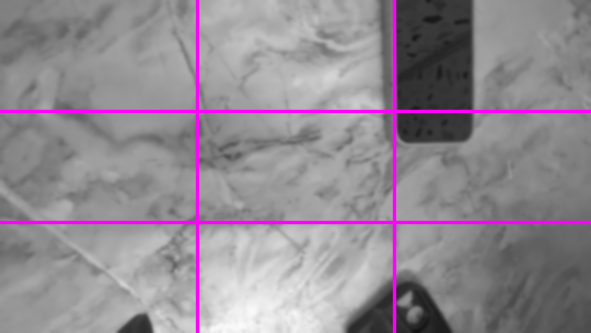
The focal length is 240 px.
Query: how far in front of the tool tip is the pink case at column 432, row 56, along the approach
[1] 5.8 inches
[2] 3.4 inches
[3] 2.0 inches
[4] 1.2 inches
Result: [1]
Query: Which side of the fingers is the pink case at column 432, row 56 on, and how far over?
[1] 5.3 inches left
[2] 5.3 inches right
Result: [2]
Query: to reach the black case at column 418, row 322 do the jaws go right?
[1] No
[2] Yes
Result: [2]
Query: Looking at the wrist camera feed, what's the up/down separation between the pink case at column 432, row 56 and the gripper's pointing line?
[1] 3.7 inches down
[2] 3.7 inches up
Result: [2]
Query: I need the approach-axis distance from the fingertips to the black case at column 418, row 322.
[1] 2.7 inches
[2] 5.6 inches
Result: [1]
